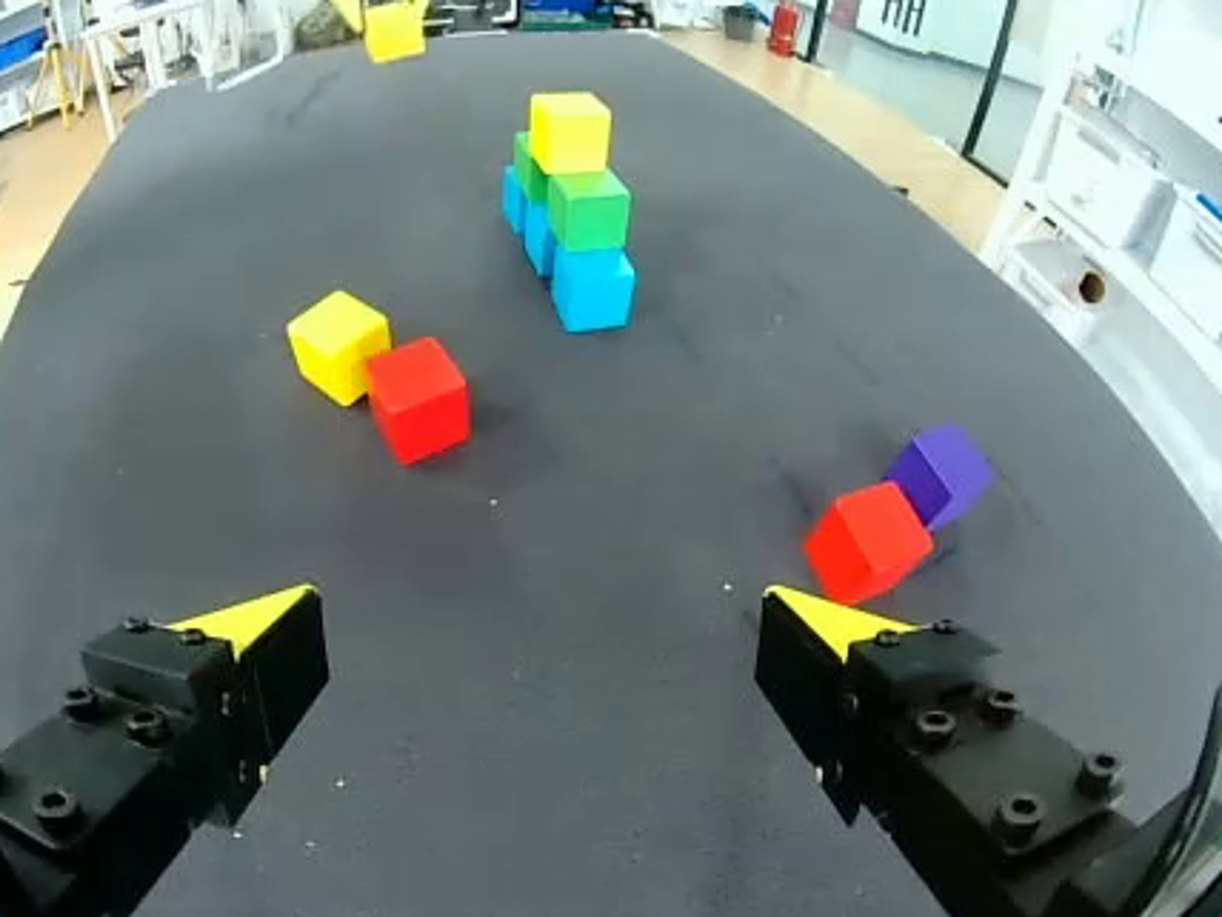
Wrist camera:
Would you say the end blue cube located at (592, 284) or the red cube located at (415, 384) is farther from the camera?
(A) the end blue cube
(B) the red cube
A
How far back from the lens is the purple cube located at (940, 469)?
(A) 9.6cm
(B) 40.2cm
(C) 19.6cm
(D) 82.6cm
C
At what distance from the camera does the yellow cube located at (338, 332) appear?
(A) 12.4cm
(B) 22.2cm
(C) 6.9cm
B
